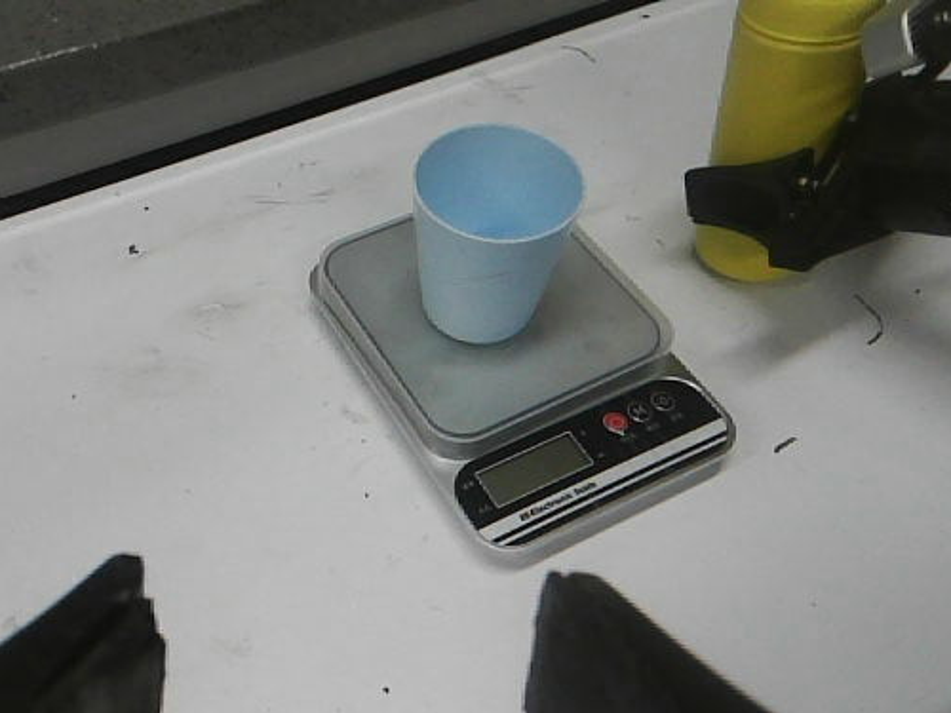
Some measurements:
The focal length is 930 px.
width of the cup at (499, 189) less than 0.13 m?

yes

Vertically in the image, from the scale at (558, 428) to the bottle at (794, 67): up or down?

up

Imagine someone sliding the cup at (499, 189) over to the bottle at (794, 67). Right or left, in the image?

right

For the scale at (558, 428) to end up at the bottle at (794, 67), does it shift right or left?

right

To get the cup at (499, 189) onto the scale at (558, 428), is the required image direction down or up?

down

